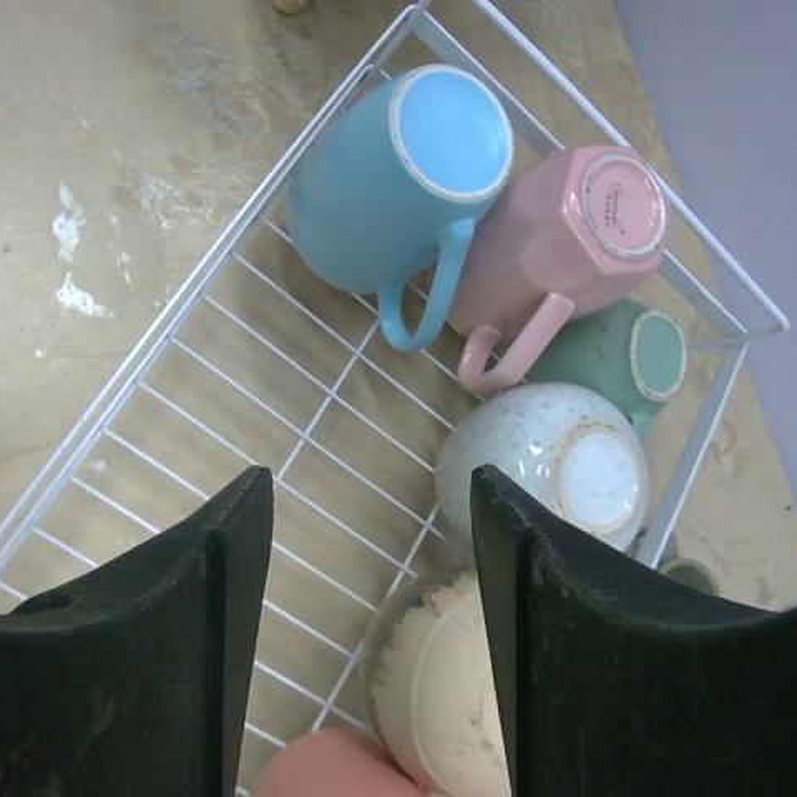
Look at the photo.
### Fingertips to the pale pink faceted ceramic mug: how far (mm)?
about 175 mm

